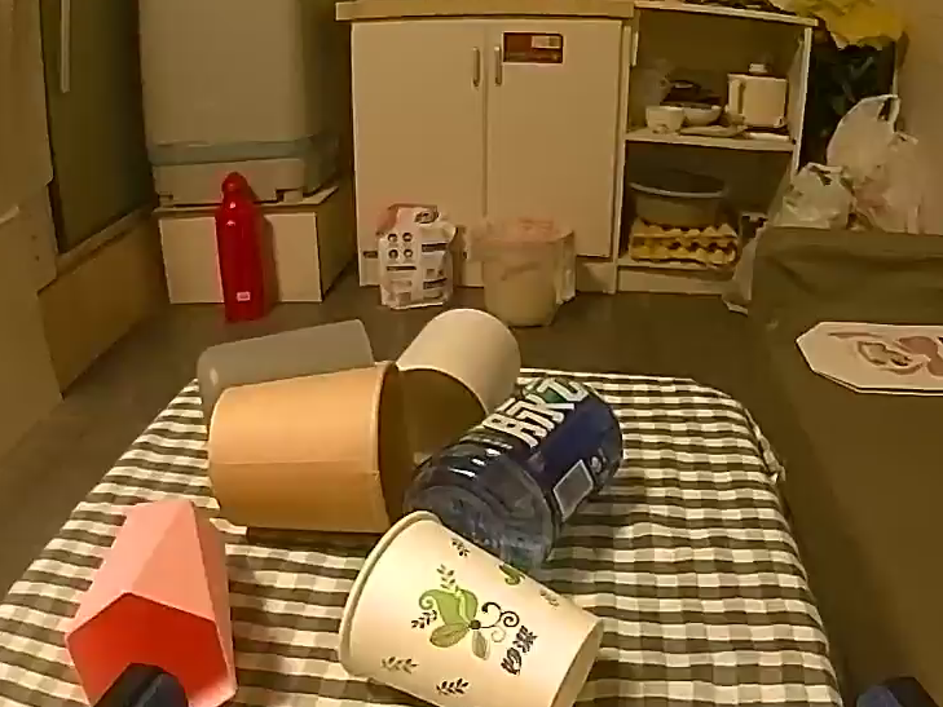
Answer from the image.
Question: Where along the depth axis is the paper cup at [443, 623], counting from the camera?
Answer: The paper cup at [443, 623] has a depth from the camera of 27.3 cm.

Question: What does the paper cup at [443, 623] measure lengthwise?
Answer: End to end, the paper cup at [443, 623] spans about 8.9 cm.

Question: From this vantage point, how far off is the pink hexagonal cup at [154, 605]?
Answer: The distance between the lens and the pink hexagonal cup at [154, 605] is 26.2 cm.

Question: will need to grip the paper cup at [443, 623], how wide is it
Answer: The paper cup at [443, 623] is approximately 5.7 cm in width.

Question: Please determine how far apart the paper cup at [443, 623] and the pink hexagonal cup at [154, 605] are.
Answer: Between the paper cup at [443, 623] and the pink hexagonal cup at [154, 605], the distance is 10.5 cm.

